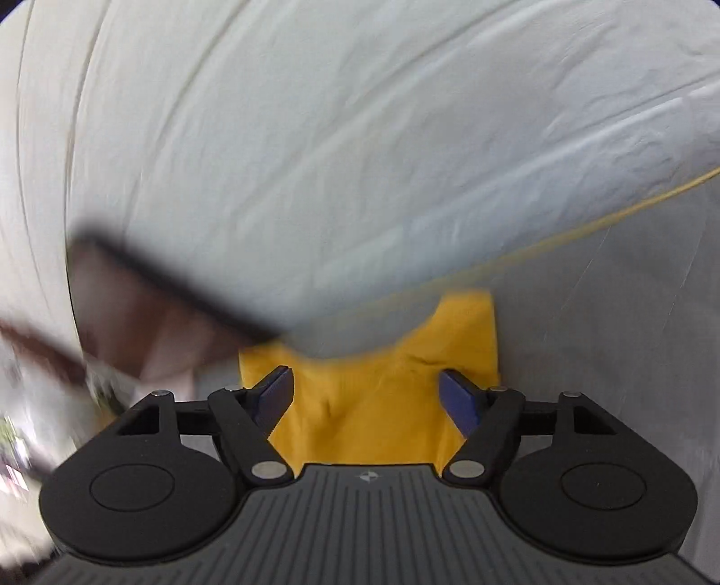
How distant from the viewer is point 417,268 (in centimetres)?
20.3

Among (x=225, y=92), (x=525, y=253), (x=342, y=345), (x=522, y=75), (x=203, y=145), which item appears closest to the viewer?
(x=522, y=75)

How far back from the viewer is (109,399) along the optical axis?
103.7 centimetres

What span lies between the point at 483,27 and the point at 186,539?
150 mm

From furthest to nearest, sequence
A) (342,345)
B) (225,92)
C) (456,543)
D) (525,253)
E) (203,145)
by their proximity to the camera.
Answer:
(342,345) → (525,253) → (203,145) → (225,92) → (456,543)

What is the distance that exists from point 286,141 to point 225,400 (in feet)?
0.37

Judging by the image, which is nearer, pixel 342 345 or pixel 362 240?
pixel 362 240

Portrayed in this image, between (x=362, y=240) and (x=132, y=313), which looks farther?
(x=132, y=313)

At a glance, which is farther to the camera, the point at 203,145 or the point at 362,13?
the point at 203,145

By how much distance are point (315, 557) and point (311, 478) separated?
0.02 meters

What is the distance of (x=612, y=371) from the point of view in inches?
4.50

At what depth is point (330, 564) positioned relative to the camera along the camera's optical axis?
36 millimetres

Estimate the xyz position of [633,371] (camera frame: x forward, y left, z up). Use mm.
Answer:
(106, -116, -36)

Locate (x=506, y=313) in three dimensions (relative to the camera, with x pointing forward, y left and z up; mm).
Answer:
(174, -80, -14)

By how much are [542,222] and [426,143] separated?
73 mm

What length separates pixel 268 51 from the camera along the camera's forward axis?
102mm

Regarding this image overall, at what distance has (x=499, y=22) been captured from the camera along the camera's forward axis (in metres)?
0.08

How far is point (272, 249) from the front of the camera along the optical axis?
0.21m

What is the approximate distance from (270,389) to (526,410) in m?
0.08

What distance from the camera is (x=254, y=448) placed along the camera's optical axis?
0.06m

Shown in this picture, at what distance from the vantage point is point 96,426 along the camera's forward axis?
3.088 feet

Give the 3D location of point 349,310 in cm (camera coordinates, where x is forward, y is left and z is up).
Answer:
(26.3, 1.0, -1.7)

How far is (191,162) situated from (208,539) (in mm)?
172
